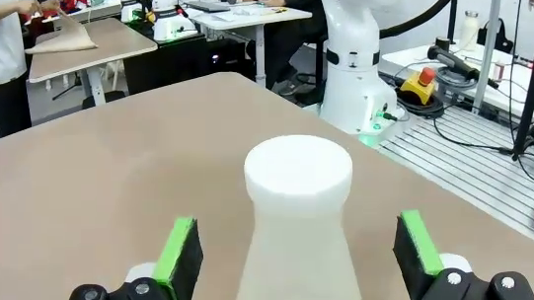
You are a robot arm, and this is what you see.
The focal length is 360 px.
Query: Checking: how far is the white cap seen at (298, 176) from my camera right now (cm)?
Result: The white cap seen at (298, 176) sits about 15.7 cm away.
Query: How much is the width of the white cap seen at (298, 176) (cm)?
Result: Approximately 4.8 cm.
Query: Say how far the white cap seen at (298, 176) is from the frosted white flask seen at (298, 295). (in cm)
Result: My estimate is 6.8 cm.
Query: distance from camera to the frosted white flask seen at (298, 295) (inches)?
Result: About 6.7 in from the camera.
